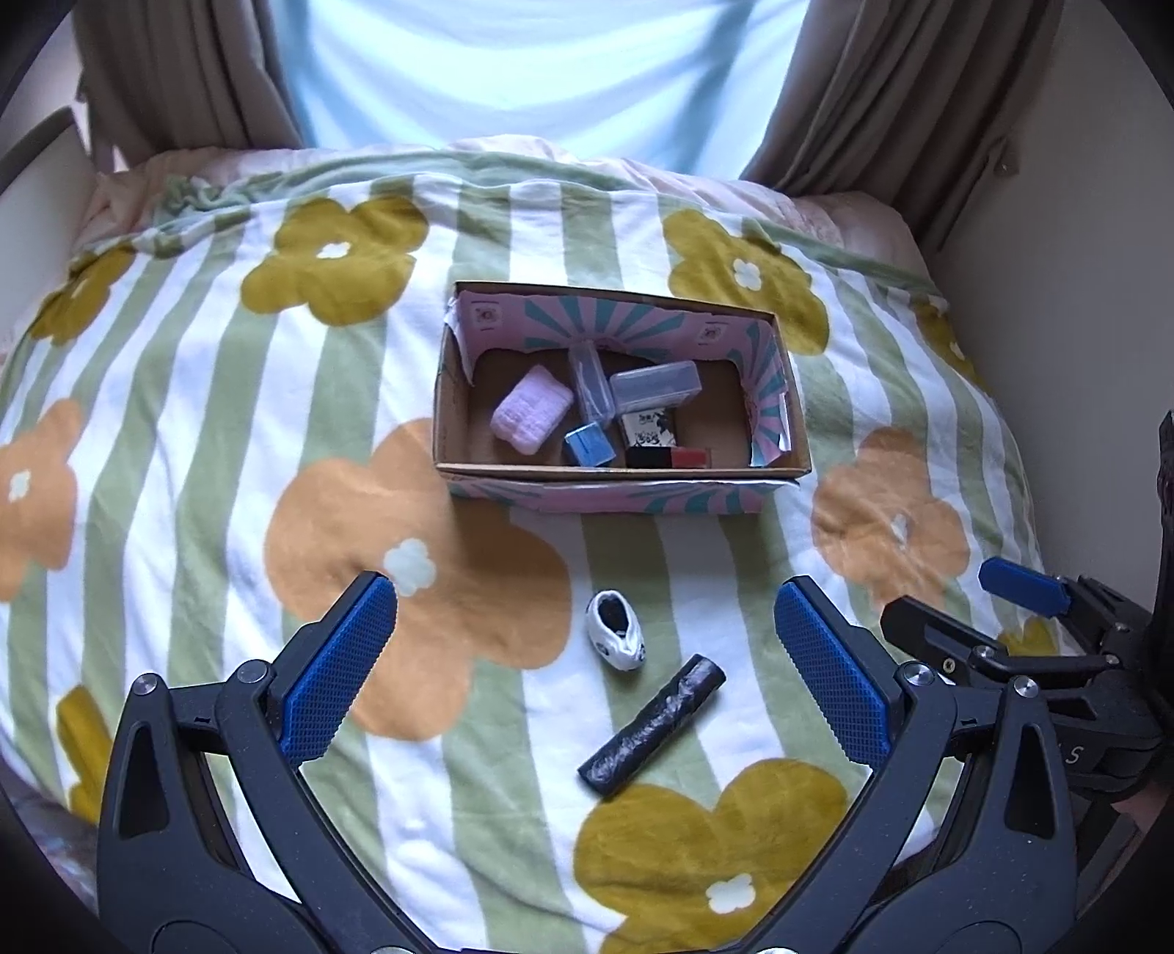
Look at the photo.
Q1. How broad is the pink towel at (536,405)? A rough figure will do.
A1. 52 millimetres

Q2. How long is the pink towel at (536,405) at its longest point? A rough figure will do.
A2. 76 millimetres

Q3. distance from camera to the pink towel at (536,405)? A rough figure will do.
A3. 416 millimetres

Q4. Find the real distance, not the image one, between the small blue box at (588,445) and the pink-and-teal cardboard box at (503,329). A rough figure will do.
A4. 143 millimetres

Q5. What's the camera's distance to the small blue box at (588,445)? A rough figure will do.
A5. 414 millimetres

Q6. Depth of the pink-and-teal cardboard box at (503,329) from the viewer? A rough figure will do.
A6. 432 millimetres

